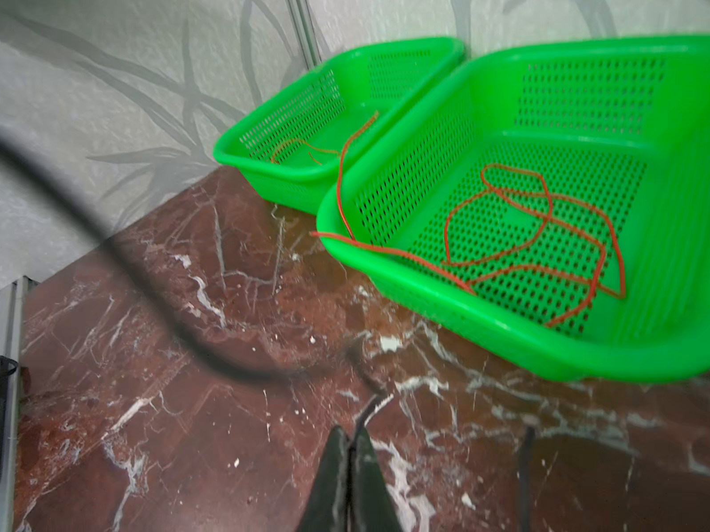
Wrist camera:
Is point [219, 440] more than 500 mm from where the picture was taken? Nope
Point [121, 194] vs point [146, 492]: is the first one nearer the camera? Nope
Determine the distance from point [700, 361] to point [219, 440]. 312 mm
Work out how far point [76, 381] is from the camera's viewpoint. 340 mm
